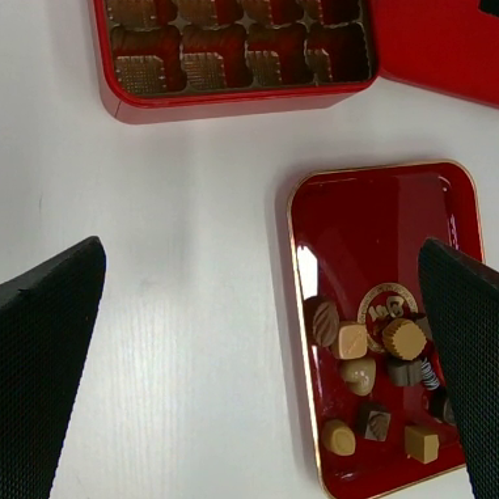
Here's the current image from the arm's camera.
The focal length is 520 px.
Q: Is the gripper currently left of the chocolate near [359, 376]? Answer yes or no.
A: yes
Q: Can you tell me which way the gripper should slide sideways to line up with the glossy red tray near [376, 216]?
A: right
Q: do the fingertips overshoot the chocolate near [359, 376] when the gripper goes 20 millimetres forward? Answer yes or no.
A: no
Q: in the photo, does the chocolate near [359, 376] have to go down or up to get to the glossy red tray near [376, 216]?
A: up
